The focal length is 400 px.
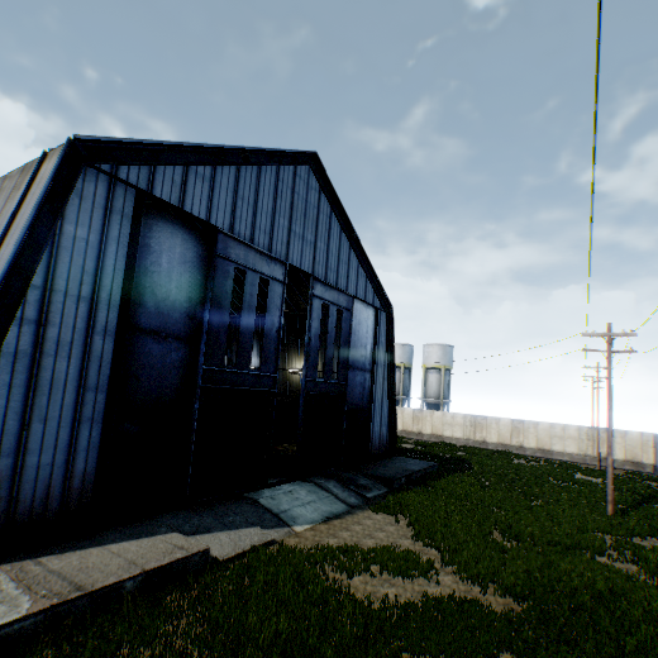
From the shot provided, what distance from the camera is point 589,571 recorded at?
42.8ft

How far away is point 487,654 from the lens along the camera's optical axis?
841 centimetres

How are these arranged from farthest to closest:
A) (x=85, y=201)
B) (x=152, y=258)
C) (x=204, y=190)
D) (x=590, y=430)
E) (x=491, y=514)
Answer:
(x=590, y=430)
(x=491, y=514)
(x=204, y=190)
(x=152, y=258)
(x=85, y=201)

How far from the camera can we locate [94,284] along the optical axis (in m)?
11.8

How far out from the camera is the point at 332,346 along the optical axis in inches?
914

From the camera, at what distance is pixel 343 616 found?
29.6 feet

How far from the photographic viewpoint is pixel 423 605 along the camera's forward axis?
10.1 meters

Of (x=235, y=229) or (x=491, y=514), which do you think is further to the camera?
(x=491, y=514)

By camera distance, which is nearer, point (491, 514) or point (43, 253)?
point (43, 253)

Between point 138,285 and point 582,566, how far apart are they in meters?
17.6

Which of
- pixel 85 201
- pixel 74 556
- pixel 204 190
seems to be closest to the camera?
pixel 74 556

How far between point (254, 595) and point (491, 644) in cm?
532

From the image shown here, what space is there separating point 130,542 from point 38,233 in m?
8.76

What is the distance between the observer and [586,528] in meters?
17.9

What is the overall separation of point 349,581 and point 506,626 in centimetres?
402

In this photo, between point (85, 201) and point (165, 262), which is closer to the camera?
point (85, 201)

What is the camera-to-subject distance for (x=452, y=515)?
17.9m

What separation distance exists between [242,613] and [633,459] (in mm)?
43715

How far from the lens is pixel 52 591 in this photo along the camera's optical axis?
8.02m

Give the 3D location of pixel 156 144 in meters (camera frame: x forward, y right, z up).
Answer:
(13.37, -5.78, 6.13)

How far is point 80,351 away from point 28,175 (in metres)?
5.65

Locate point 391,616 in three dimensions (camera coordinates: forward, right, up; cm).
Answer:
(943, 145, -676)

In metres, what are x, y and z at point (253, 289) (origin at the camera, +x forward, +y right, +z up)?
(17.56, -3.32, 1.74)
